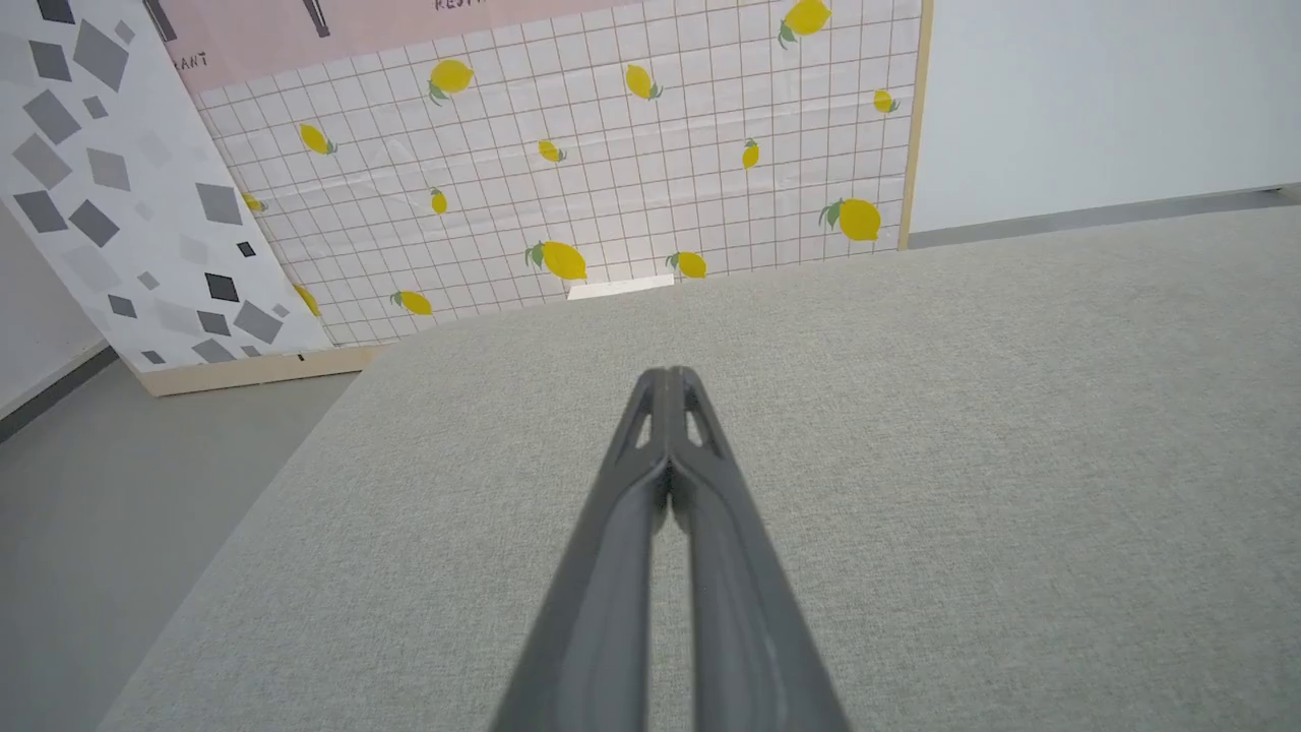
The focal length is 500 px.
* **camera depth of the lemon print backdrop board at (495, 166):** 0.915 m
